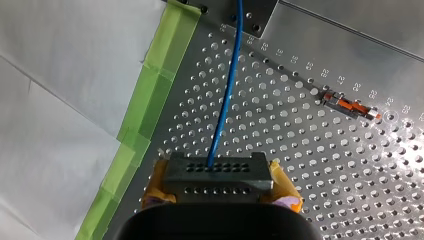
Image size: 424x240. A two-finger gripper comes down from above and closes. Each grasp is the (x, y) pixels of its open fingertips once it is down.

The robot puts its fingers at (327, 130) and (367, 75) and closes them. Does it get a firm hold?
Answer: Yes

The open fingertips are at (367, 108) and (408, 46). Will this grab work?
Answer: No

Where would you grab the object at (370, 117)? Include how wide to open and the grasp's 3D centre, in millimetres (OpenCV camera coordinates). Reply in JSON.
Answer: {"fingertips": [[339, 121], [360, 88]], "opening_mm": 30, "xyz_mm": [107, -18, 238]}

